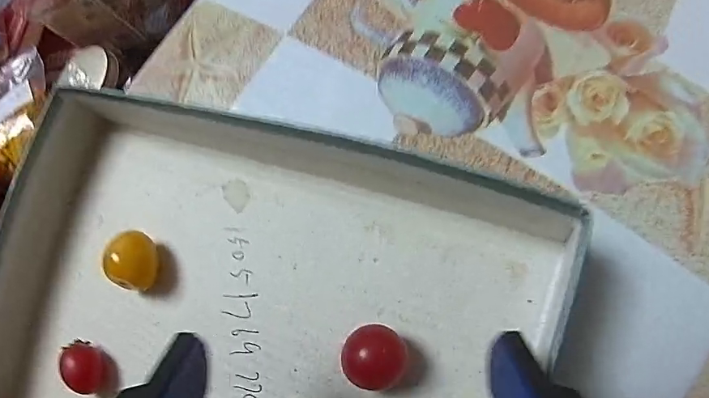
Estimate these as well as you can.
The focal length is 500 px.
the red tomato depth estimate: 5in
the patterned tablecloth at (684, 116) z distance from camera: 6in
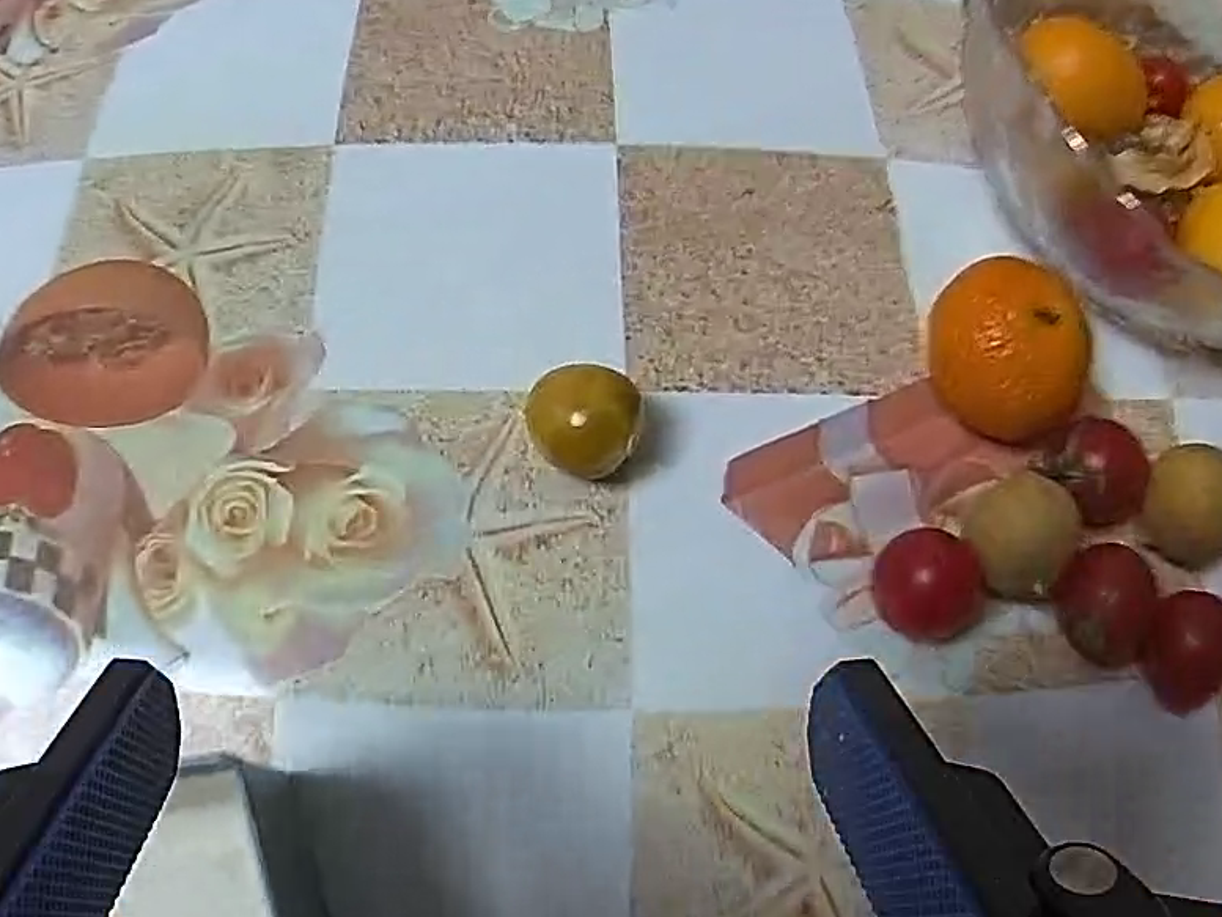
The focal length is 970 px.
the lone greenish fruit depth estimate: 7in
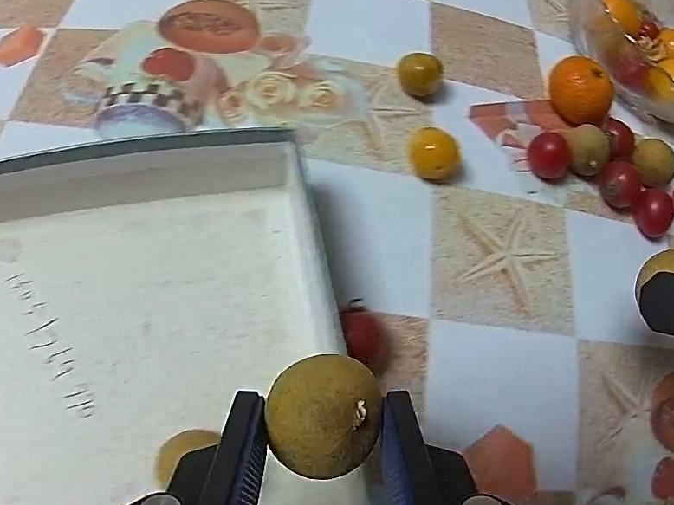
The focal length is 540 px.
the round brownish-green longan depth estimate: 4in
